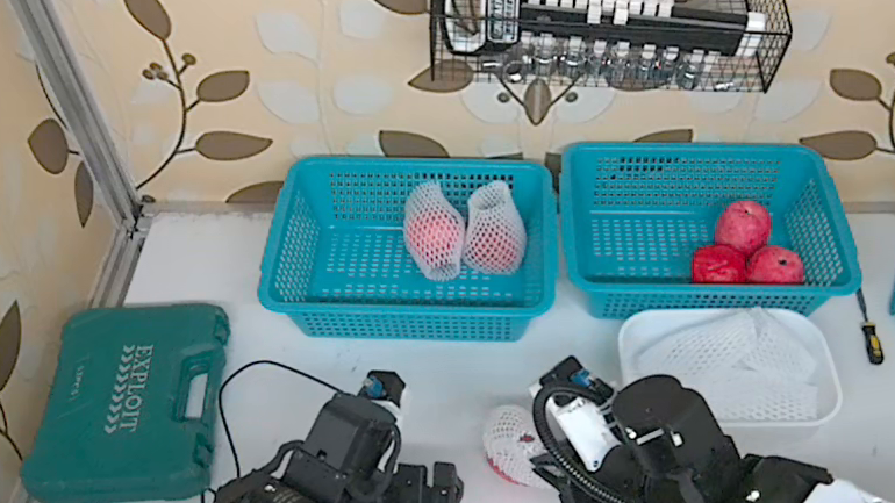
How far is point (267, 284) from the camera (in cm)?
101.5
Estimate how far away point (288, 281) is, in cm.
107.1
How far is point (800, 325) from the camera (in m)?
1.027
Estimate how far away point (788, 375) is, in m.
1.010
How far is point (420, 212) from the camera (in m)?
1.121
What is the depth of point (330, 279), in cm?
115.0
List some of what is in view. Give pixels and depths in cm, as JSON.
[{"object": "black handled screwdriver", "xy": [875, 350], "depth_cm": 106.2}, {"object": "green plastic tool case", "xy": [131, 409], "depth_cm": 96.5}]
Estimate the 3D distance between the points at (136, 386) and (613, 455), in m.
0.572
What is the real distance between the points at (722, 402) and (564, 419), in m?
0.320
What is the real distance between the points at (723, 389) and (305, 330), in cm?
51.2
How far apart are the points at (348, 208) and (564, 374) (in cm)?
56.5
